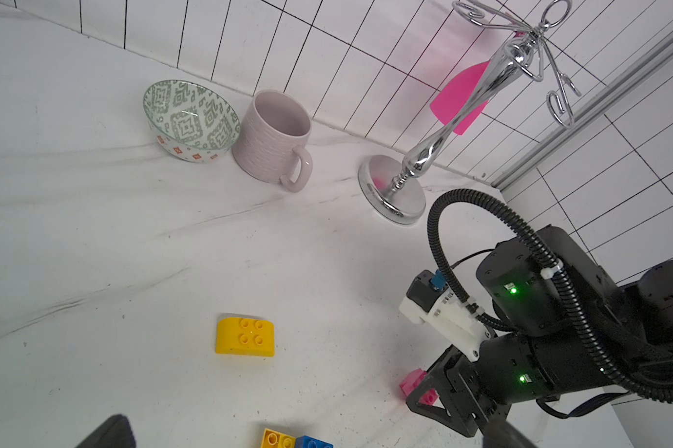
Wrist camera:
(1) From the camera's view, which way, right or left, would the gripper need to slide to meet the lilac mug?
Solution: Left.
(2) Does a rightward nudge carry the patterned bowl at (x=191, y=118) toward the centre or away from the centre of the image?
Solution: Toward the centre.
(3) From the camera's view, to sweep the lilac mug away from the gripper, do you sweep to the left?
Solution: Yes.
